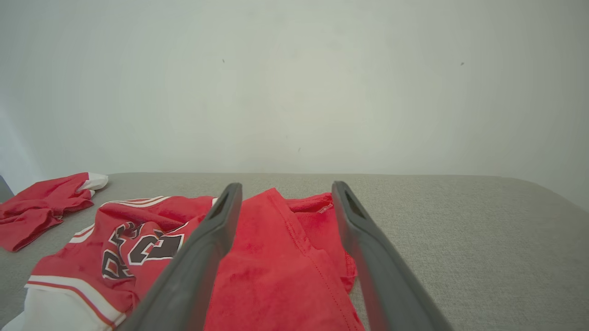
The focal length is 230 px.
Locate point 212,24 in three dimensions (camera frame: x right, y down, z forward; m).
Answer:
(-0.207, -0.401, 0.563)

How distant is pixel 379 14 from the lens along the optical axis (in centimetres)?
49.1

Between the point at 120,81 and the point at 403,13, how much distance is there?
795 mm

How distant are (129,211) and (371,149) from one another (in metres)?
0.547

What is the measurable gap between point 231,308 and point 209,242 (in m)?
0.135

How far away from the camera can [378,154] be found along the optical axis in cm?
61.4

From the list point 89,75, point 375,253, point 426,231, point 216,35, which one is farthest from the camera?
point 89,75

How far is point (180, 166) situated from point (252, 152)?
0.884ft

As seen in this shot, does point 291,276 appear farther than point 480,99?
No

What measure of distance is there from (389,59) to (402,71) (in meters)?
0.040

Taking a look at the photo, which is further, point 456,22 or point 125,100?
point 125,100

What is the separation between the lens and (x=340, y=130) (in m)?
0.608

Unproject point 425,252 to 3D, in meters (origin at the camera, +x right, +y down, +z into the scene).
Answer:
(0.151, 0.080, 0.257)

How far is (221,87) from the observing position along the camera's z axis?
62.2 cm

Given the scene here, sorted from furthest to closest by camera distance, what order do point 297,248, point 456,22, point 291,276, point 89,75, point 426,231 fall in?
point 89,75
point 456,22
point 426,231
point 297,248
point 291,276

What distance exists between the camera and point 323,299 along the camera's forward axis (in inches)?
7.61

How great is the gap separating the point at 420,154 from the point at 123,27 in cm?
88.5

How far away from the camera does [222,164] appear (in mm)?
721

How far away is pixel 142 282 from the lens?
0.204 m

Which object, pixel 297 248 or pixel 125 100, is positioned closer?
pixel 297 248

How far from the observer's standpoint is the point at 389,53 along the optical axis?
1.694ft

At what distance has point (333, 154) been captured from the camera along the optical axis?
639mm

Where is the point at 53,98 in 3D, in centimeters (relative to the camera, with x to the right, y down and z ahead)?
(-84.1, -29.6, 74.7)
